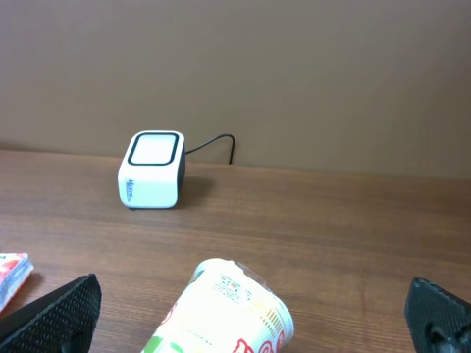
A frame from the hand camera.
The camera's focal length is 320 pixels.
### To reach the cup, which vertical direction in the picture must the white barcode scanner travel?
Down.

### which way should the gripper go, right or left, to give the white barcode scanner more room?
Right.

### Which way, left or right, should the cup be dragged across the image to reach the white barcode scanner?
Left.

